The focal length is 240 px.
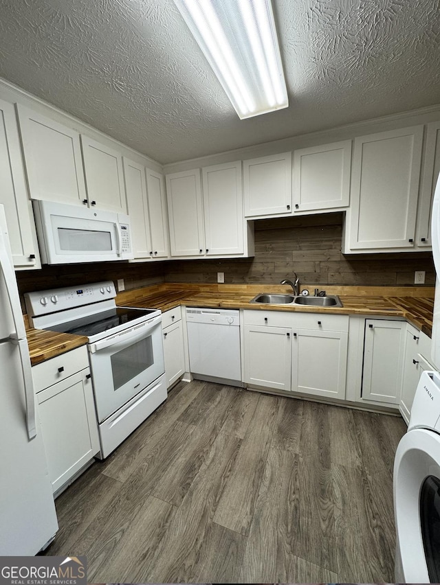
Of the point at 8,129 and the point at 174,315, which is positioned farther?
the point at 174,315

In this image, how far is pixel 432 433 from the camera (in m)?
0.63

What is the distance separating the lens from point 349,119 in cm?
193

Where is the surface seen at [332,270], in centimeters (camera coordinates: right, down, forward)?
(116, -23, 244)

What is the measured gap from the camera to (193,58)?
1.26 meters

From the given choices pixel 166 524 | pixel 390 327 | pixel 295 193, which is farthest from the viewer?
pixel 295 193

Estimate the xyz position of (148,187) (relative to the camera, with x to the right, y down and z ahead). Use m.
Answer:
(-0.75, -1.10, 2.48)

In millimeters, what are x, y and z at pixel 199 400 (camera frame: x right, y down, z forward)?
(-201, 1037, 2260)

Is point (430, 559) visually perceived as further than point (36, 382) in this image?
No

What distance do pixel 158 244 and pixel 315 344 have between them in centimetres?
190

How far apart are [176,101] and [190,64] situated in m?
0.33

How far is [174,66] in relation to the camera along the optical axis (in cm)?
131

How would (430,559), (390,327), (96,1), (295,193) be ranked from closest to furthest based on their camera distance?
(430,559) < (96,1) < (390,327) < (295,193)

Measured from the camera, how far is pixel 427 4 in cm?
101

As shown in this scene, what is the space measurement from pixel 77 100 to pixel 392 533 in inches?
120

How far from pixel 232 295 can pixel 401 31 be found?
2148mm

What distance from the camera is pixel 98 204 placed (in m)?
1.92

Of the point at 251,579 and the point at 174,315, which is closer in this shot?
the point at 251,579

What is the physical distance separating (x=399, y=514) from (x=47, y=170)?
242 cm

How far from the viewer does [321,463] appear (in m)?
1.55

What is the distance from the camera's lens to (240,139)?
2.21 m

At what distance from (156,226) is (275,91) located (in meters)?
1.62

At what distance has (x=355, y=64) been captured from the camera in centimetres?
134
